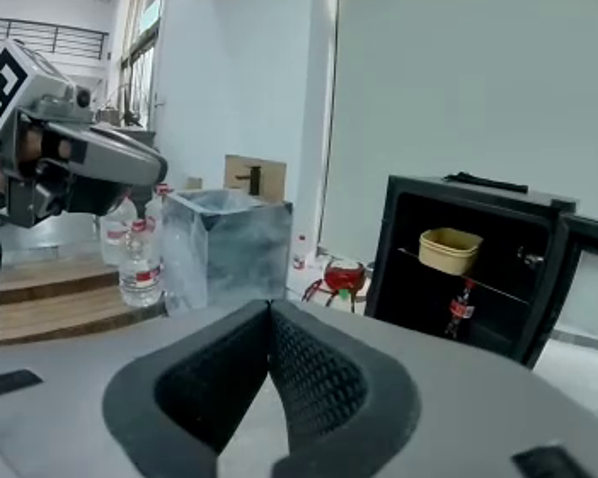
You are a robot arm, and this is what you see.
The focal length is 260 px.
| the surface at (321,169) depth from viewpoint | 1.42 metres |
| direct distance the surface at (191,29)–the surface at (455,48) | 2.11 metres |
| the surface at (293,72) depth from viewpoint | 1.16 metres |
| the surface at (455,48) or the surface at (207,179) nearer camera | The surface at (455,48) |
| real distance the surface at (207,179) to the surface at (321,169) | 0.94 metres |
